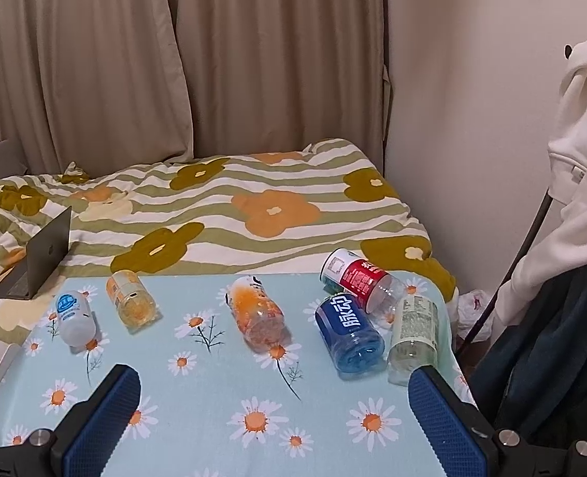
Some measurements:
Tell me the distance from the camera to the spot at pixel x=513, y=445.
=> Roughly 58 mm
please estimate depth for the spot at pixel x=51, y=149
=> Roughly 1416 mm
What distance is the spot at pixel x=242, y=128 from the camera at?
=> Roughly 1573 mm
